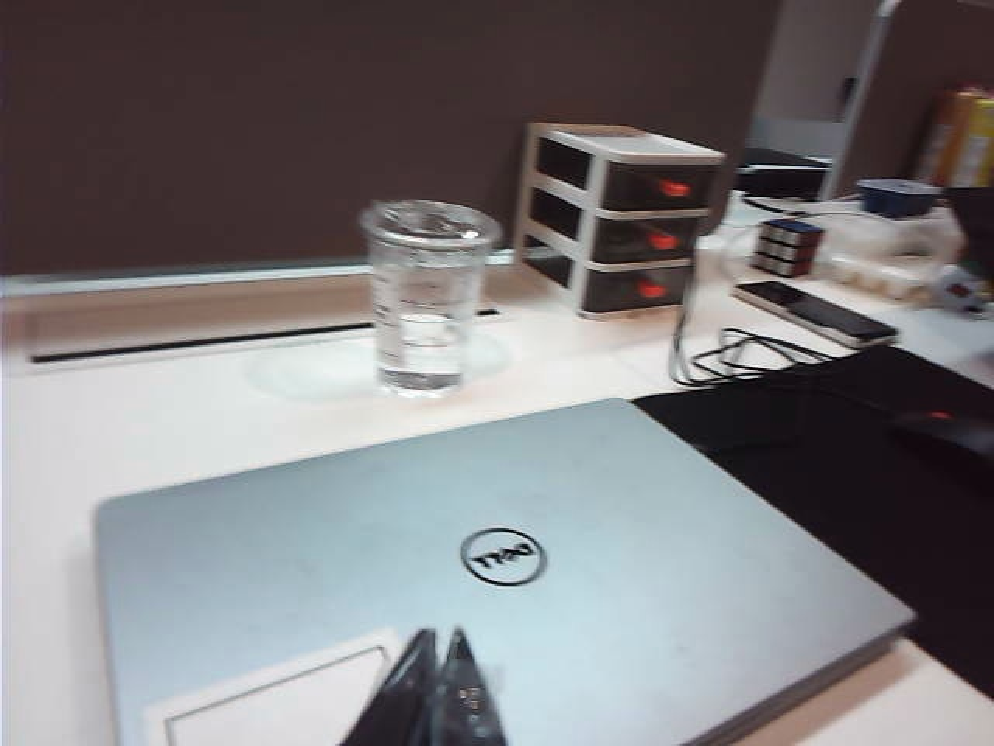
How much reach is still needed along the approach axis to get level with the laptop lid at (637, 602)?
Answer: Approx. 0.162 meters
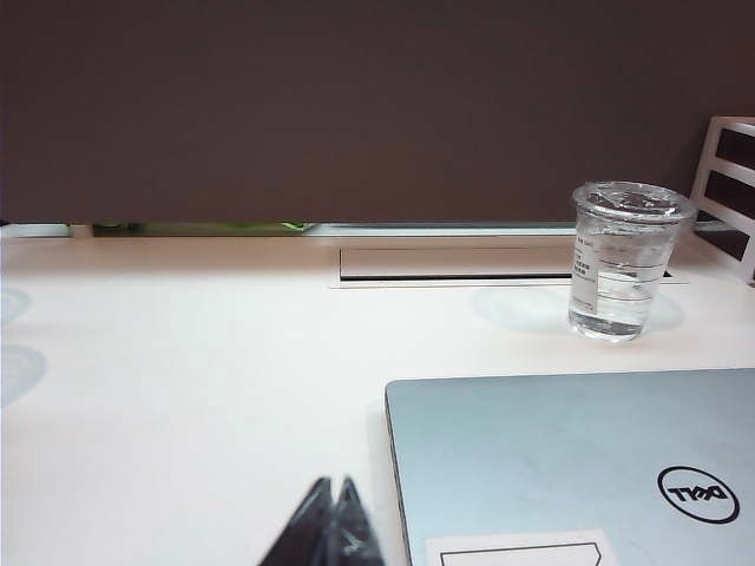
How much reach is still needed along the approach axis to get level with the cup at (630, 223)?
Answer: Approx. 0.325 meters
